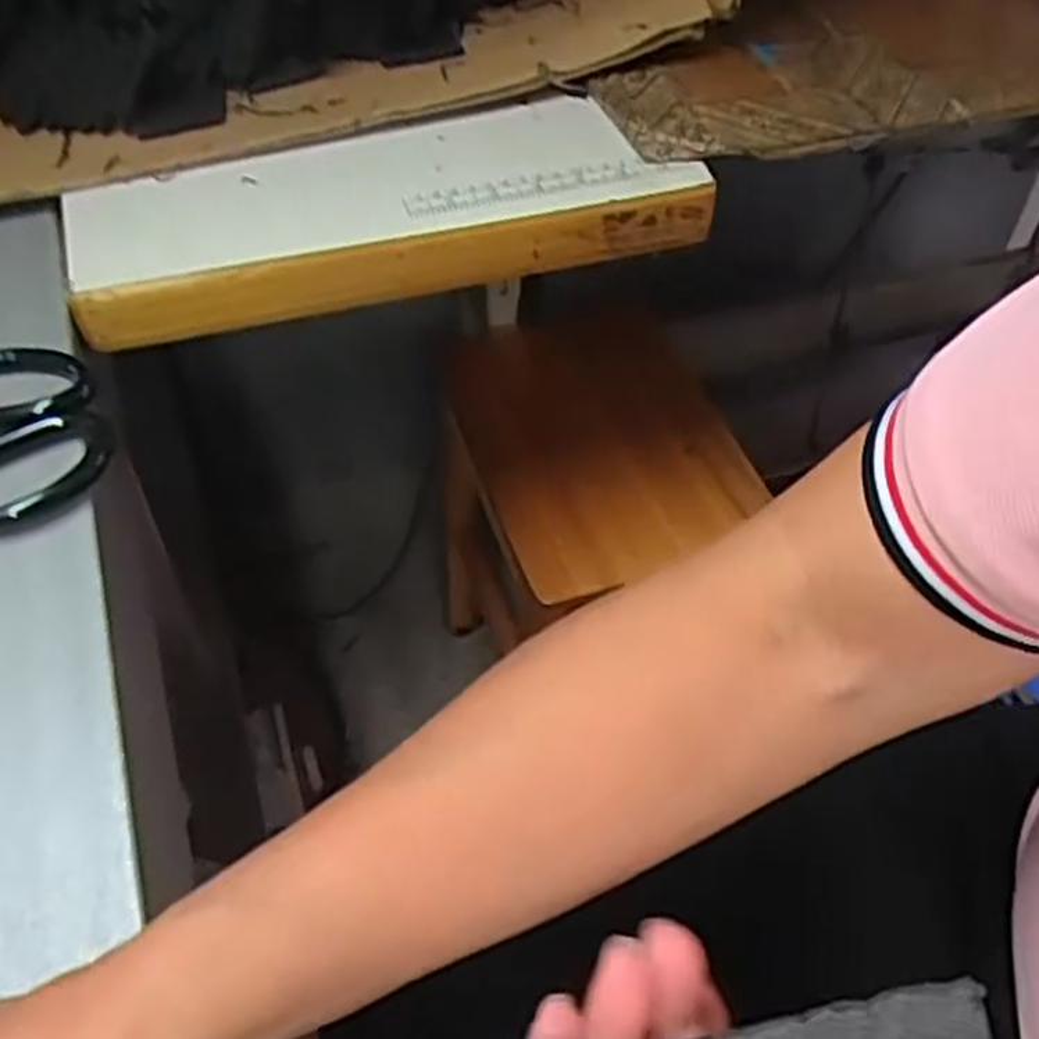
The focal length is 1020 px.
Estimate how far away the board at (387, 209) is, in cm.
58.0
